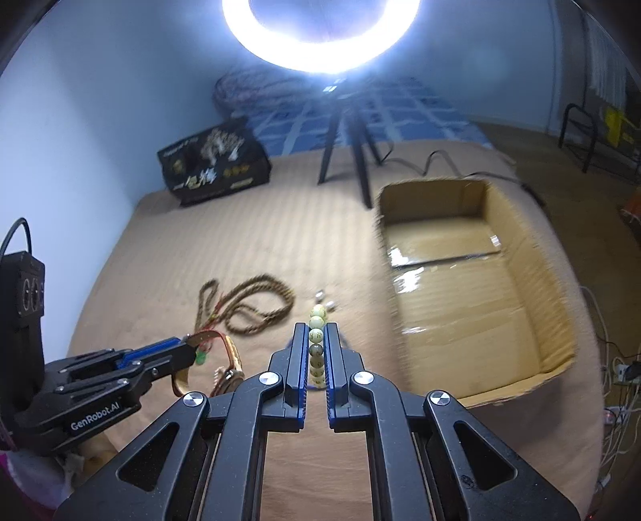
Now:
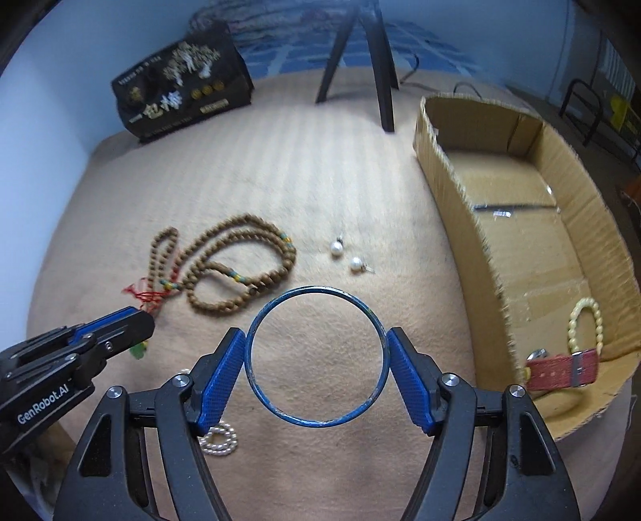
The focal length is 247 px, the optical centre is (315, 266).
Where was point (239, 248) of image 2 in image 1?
[259, 295]
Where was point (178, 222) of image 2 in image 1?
[218, 275]
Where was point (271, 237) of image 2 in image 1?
[280, 288]
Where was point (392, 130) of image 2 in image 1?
[369, 207]
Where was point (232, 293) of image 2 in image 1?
[254, 322]
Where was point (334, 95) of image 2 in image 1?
[332, 176]
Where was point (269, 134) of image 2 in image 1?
[282, 212]
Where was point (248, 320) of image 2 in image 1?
[263, 338]
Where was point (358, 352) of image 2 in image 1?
hidden
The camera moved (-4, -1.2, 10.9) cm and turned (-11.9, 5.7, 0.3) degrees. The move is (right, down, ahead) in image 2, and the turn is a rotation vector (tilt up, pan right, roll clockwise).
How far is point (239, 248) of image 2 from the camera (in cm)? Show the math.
In image 1: (259, 295)
Lens distortion: small
Without the rotation = (259, 295) rotated by (11.9, -5.7, -0.3) degrees = (233, 244)
Disparity in x = 233 - 239 = -6 px, too small to triangulate
Depth by eye ≈ 19.6 cm
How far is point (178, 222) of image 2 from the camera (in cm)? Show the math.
In image 1: (218, 275)
Lens distortion: too large to triangulate
Depth by eye ≈ 22.4 cm
